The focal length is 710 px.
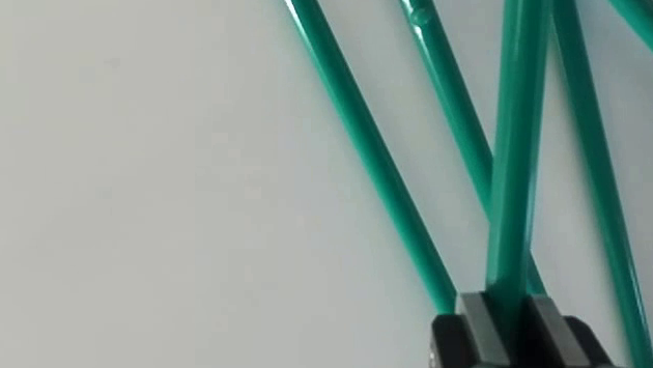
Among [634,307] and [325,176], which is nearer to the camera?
[325,176]

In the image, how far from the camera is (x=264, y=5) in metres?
0.218

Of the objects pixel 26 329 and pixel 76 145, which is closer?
pixel 76 145

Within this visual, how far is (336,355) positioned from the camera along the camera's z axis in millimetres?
264

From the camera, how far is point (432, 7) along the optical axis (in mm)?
215

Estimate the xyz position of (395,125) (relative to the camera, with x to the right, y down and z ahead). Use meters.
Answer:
(0.022, -0.018, 0.230)

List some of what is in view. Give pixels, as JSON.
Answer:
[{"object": "green hanger", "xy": [521, 92]}]

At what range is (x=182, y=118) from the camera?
0.747 ft

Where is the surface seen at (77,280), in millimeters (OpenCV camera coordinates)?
(-85, 33, 245)

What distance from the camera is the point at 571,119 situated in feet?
0.785

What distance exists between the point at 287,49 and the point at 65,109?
7.0 centimetres

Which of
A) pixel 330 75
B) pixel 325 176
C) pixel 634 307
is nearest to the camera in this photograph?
pixel 330 75

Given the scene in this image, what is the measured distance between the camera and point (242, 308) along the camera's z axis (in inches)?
9.98

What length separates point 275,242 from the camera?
0.245 metres

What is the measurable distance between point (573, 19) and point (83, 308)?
7.45 inches

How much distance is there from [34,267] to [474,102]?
6.14 inches

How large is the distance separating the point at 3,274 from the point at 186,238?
61 mm

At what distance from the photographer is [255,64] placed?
8.81 inches
